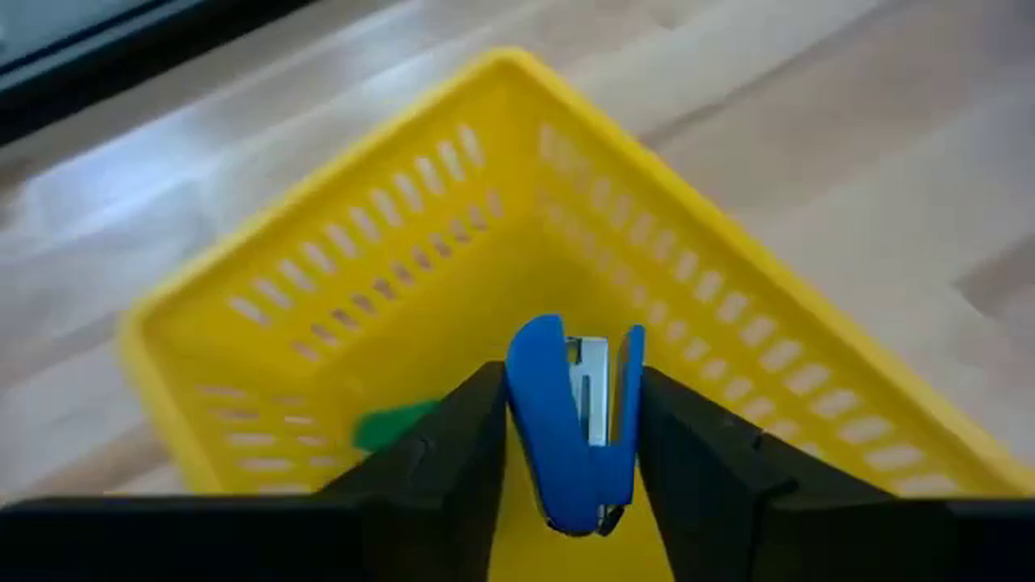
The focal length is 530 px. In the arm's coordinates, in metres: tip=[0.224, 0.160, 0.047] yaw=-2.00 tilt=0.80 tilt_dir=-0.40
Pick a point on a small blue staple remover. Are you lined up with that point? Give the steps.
Small blue staple remover: at (576, 417)
Where the gripper would land if lowered straight down: (570, 387)
Offset right in the image ≈ 0.000 m
Offset up in the image ≈ -0.010 m
Image right, in the arm's axes = (cos(yaw), sin(yaw)) = (cos(-2.00), sin(-2.00)) = (-0.416, -0.909)
Image up, in the arm's axes = (-sin(yaw), cos(yaw)) = (0.909, -0.416)
Move = offset right × image right + offset up × image up = 0.000 × (-0.416, -0.909) + (-0.010) × (0.909, -0.416) = (-0.009, 0.004) m
Target = tip + move = (0.224, 0.160) + (-0.009, 0.004) = (0.215, 0.164) m
Length of the move = √((-0.009)² + 0.004²) = 0.010 m
Lined up (within 0.02 m)? 0.010 < 0.02, so yes
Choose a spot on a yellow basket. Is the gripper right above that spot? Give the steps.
Yellow basket: at (497, 215)
Where the gripper would land if lowered straight down: (570, 387)
Offset right in the image ≈ -0.019 m
Offset up in the image ≈ 0.068 m
Image right, in the arm's axes = (cos(yaw), sin(yaw)) = (cos(-2.00), sin(-2.00)) = (-0.416, -0.909)
Image up, in the arm's axes = (-sin(yaw), cos(yaw)) = (0.909, -0.416)
Move = offset right × image right + offset up × image up = -0.019 × (-0.416, -0.909) + 0.068 × (0.909, -0.416) = (0.070, -0.011) m
Target = tip + move = (0.224, 0.160) + (0.070, -0.011) = (0.294, 0.149) m
Length of the move = √(0.070² + (-0.011)²) = 0.071 m
Lined up (within 0.02 m)? 0.071 ≥ 0.02, so no
